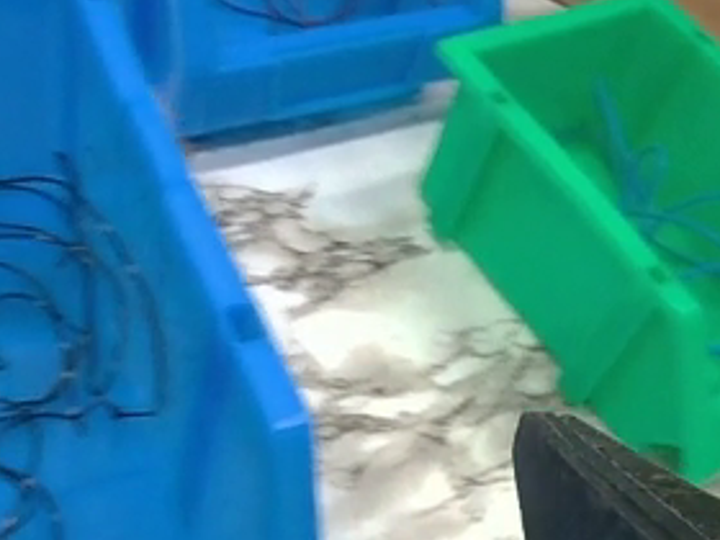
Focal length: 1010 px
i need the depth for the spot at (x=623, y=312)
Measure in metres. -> 0.355 m
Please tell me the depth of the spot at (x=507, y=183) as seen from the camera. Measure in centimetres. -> 39.3 cm
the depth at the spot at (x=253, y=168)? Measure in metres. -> 0.438 m
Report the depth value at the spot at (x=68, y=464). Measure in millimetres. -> 326 mm
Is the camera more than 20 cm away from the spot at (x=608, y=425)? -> yes
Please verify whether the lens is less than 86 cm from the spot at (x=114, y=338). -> yes
